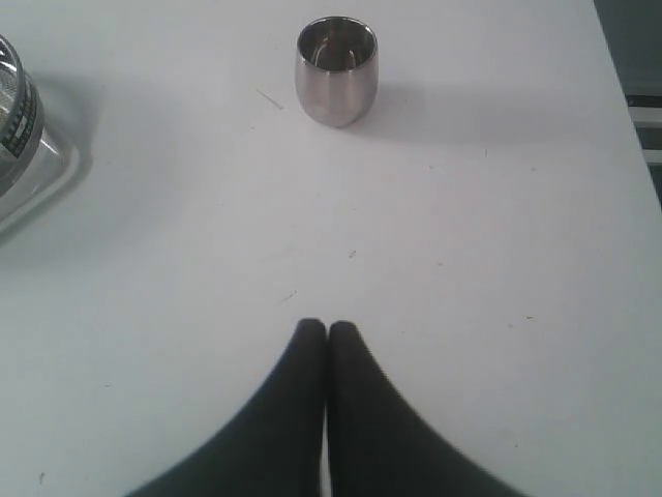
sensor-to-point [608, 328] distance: 14.8 inches
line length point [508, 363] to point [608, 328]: 3.2 inches
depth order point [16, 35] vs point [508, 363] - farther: Point [16, 35]
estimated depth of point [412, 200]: 17.1 inches
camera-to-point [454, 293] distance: 15.4 inches
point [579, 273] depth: 15.6 inches
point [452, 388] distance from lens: 14.0 inches
